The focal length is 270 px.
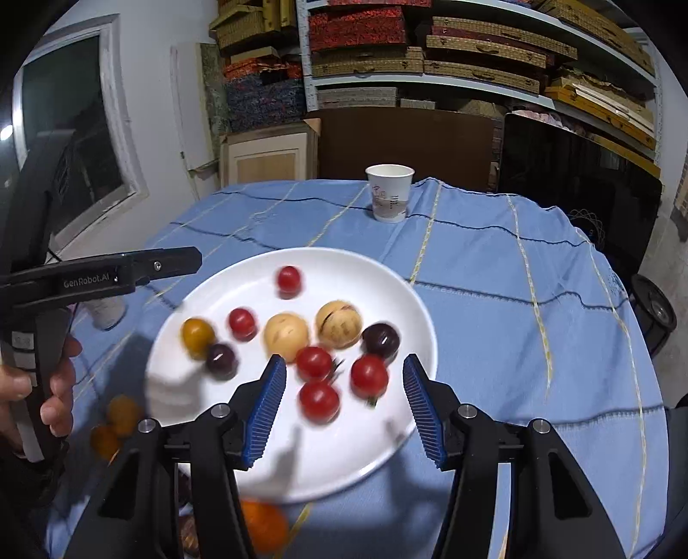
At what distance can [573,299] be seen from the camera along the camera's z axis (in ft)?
0.773

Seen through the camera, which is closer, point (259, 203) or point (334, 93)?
point (259, 203)

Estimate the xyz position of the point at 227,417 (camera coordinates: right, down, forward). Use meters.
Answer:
(-0.036, 0.038, 0.069)

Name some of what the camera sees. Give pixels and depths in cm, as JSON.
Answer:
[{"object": "white plate", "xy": [310, 469], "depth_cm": 14.7}, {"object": "paper cup", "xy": [389, 199], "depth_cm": 38.5}, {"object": "yellow tomato", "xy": [197, 336], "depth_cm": 21.2}]

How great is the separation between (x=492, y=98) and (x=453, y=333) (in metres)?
1.249

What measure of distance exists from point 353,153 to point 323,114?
10.44 inches

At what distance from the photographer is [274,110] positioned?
1203 mm

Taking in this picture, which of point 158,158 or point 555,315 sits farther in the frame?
point 158,158

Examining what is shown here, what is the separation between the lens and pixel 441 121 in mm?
937

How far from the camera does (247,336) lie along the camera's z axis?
9.75 inches

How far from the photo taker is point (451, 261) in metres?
0.330

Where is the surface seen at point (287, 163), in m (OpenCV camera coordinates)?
(-0.296, -0.666, 1.221)

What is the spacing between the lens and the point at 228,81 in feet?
3.672

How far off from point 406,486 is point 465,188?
4.006ft

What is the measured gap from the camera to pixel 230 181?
1.372m

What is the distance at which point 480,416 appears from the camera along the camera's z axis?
0.244ft

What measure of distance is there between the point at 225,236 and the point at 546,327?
49.2 cm

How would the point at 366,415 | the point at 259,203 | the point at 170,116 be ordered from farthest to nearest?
the point at 170,116, the point at 259,203, the point at 366,415
